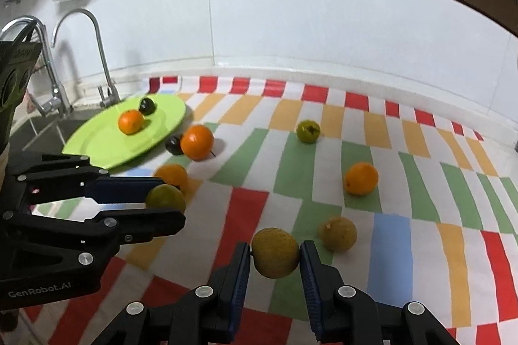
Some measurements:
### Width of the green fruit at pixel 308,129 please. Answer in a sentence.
The estimated width of the green fruit at pixel 308,129 is 29 mm.

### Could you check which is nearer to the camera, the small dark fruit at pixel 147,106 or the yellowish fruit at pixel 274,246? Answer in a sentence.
Of the small dark fruit at pixel 147,106 and the yellowish fruit at pixel 274,246, nearest the camera position is the yellowish fruit.

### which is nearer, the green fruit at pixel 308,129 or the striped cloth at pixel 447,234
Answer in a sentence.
When the green fruit at pixel 308,129 and the striped cloth at pixel 447,234 are compared by distance to the camera, the closer is the striped cloth.

